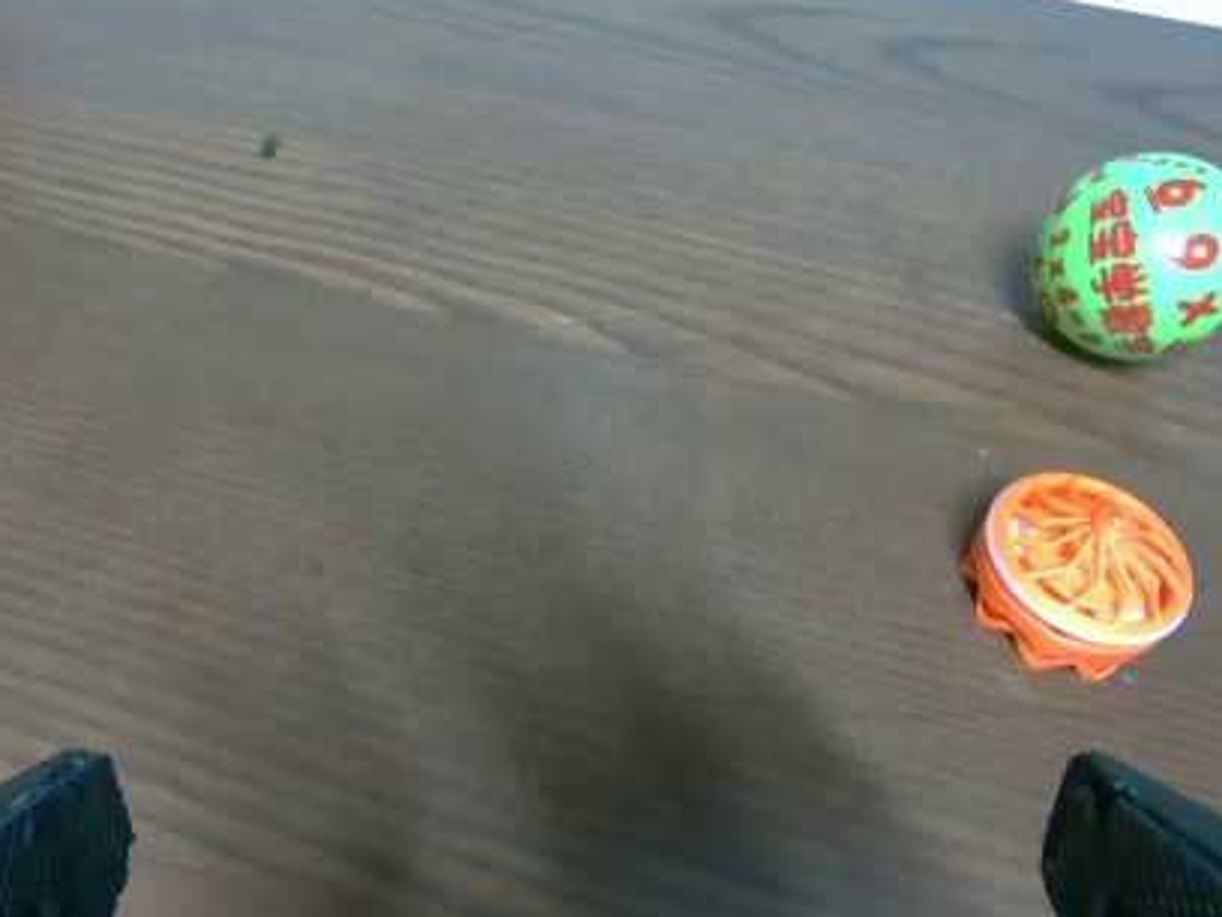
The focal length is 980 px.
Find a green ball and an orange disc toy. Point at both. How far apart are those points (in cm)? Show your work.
Green ball: pixel (1145, 265), depth ≈ 29.1 cm
Orange disc toy: pixel (1079, 570), depth ≈ 24.2 cm
Difference in the image plane ≈ 9.8 cm
Depth difference = 29.1 - 24.2 = 4.9 cm
Total distance = sqrt(difference in the image plane^2 + depth difference^2) = sqrt(9.8^2 + 4.9^2) = 11.0 cm
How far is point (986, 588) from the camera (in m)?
0.253
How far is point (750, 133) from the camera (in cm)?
40.9
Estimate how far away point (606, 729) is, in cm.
23.0
